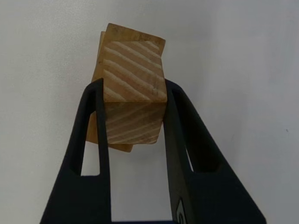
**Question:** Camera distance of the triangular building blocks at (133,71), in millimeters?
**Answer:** roughly 116 mm

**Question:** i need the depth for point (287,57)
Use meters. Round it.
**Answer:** roughly 0.19 m

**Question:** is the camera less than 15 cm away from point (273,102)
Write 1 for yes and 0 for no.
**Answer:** 0

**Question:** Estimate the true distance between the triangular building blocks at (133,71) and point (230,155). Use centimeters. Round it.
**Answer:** roughly 11 cm

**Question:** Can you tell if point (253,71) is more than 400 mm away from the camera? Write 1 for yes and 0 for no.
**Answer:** 0

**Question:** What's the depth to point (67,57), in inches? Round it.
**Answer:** roughly 7 in

